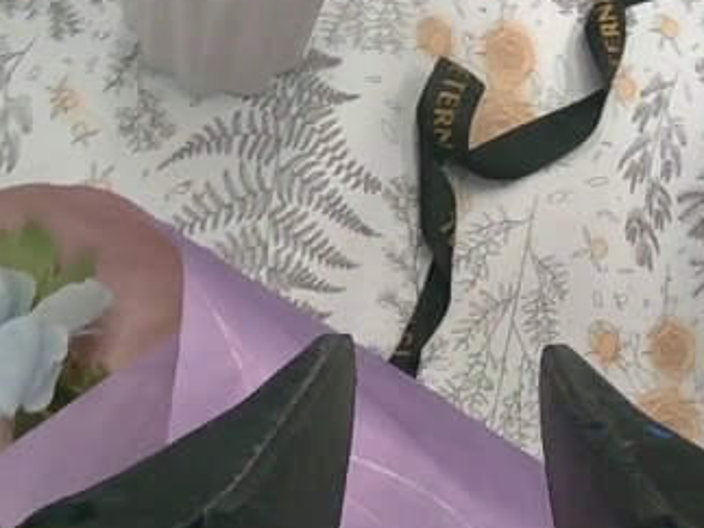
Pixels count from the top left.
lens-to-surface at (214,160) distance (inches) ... 15
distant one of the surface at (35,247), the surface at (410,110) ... surface at (410,110)
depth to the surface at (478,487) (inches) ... 12
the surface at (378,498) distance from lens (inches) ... 11
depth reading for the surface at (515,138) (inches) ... 16
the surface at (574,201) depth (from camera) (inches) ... 17
